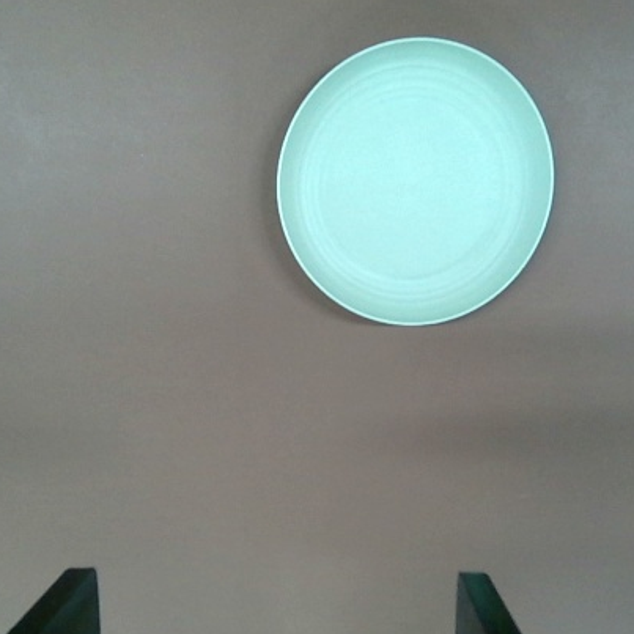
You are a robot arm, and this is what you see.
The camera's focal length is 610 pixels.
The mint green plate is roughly 0.224 m across.
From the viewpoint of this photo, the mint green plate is 0.500 m away.
